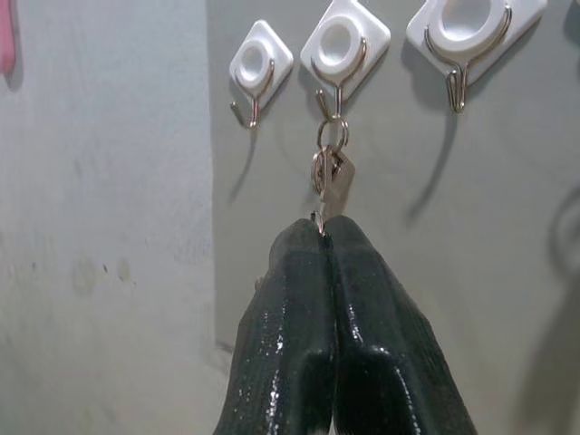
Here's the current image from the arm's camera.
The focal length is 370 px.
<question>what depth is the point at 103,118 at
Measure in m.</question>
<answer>0.361 m.</answer>
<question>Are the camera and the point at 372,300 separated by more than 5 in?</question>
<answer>no</answer>
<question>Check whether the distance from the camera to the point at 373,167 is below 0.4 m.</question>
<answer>yes</answer>
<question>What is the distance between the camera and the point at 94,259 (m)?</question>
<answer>I'd estimate 0.409 m.</answer>
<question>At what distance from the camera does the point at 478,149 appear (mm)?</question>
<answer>The camera is 155 mm from the point at 478,149.</answer>
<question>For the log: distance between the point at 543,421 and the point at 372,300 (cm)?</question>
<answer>14.4 cm</answer>
